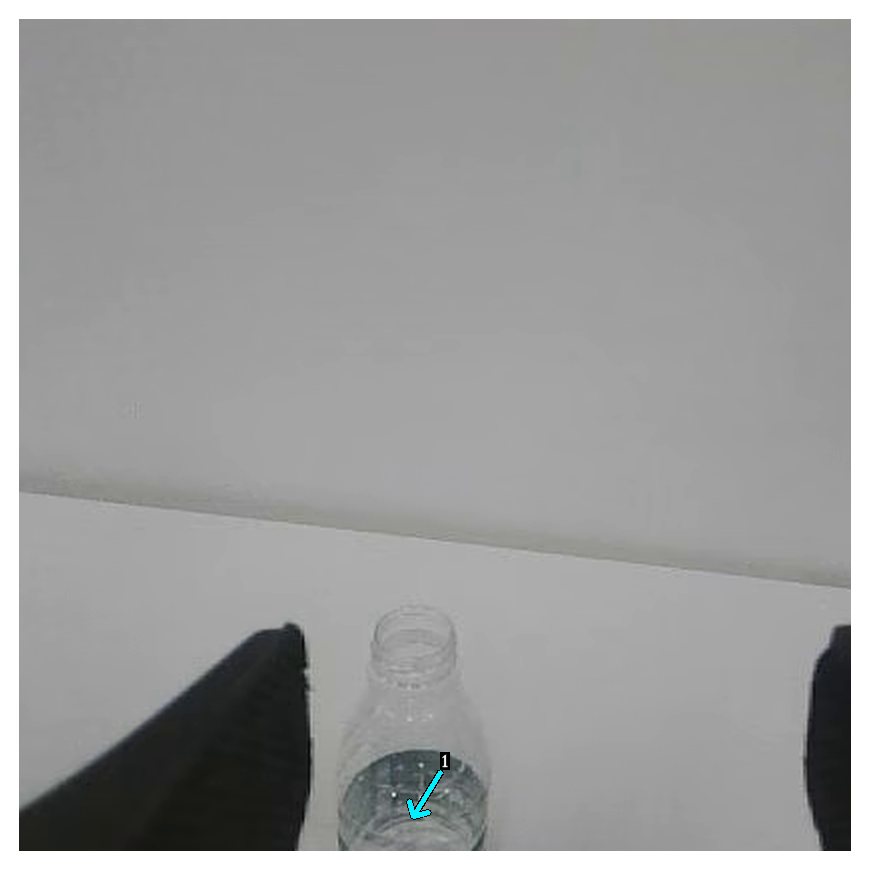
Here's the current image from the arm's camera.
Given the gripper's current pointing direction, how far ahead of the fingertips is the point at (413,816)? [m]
0.173 meters

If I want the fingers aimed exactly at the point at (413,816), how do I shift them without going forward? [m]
0.049 meters to the left, 0.191 meters down

